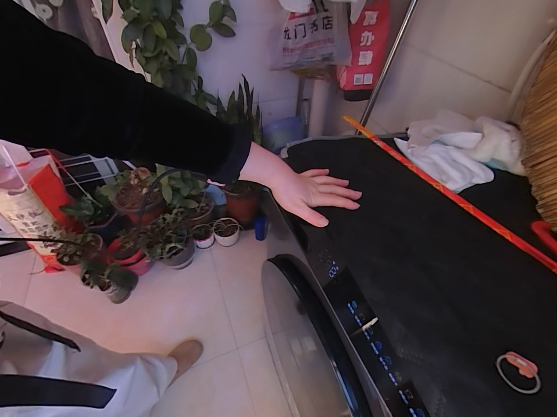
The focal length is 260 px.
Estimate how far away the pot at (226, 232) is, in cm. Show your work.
Edge pixels: (227, 217), (227, 247)
Real size ≈ 15.7 cm
Size in pixels = 247 − 217 = 30 px
Distance = focal length × real size ÷ size in pixels = 260 × 15.7 ÷ 30 = 136.1 cm
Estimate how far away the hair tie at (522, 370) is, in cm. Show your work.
Edge pixels: (496, 359), (541, 387)
Real size ≈ 5.5 cm
Size in pixels = √((541 − 496)² + (387 − 359)²) = 53 px
Distance = focal length × real size ÷ size in pixels = 260 × 5.5 ÷ 53 = 27.0 cm
